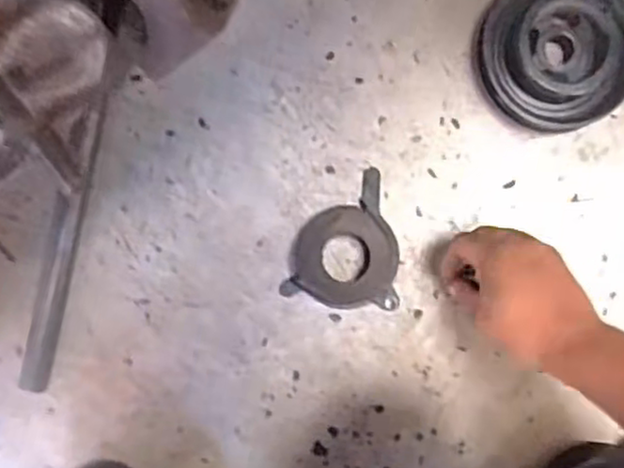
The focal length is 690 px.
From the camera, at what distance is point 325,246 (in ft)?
2.003

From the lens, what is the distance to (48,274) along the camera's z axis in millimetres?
620

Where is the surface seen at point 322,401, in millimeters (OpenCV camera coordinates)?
(10, 153, 621)

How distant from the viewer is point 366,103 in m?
0.619

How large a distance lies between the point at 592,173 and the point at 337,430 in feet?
1.077

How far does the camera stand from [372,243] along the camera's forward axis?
0.604 m

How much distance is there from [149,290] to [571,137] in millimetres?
402

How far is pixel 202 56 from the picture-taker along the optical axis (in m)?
0.626

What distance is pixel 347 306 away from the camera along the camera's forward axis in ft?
2.024

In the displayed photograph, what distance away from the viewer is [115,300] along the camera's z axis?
631 mm

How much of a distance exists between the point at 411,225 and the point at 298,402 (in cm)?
19.1

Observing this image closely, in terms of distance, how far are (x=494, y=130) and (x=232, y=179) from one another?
9.35 inches

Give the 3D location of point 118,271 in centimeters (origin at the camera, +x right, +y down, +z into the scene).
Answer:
(-17.0, 3.4, 63.0)

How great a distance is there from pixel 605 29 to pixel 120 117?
42.0cm

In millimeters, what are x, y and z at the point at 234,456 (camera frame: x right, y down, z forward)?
(-71, 203, 624)

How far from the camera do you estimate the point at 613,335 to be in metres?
0.449

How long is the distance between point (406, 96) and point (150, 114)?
22.5cm

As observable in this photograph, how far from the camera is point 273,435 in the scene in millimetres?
622
